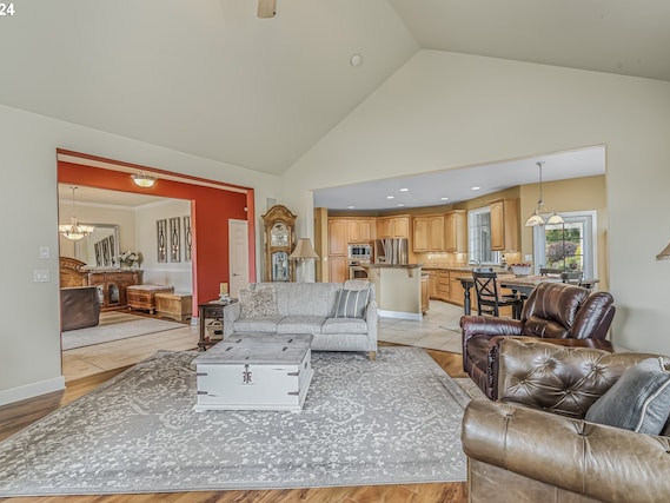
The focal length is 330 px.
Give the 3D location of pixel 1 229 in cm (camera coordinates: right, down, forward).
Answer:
(-301, -20, 301)

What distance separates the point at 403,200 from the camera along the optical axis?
8.48 m

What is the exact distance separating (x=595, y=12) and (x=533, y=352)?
2509mm

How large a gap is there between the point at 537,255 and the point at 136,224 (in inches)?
384

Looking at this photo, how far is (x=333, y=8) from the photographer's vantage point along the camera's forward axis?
11.4 feet

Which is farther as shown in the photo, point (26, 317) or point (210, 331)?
point (210, 331)

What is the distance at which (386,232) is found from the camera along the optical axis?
33.2 feet

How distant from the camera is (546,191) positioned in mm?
6298

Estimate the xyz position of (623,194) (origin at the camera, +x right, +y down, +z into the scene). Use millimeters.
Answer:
(2797, -547, 3175)

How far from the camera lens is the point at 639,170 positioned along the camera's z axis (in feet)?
10.2

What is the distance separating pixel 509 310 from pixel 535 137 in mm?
4035

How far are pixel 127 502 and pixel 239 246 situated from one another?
19.0 ft

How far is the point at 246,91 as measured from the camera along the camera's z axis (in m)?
4.06

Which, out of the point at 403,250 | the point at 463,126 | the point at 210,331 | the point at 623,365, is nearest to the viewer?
the point at 623,365

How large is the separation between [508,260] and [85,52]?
7438 mm

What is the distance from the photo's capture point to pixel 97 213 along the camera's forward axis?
8504mm

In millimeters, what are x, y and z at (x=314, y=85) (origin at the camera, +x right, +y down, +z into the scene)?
(-264, -2207, 4398)

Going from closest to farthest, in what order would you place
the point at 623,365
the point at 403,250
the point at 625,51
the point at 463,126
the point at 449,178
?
the point at 623,365
the point at 625,51
the point at 463,126
the point at 449,178
the point at 403,250

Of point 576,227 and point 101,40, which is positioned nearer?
point 101,40

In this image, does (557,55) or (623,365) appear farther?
(557,55)

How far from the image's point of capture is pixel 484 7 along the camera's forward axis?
9.74ft

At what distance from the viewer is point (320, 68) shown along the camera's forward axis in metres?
4.18

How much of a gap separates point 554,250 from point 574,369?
5.57m
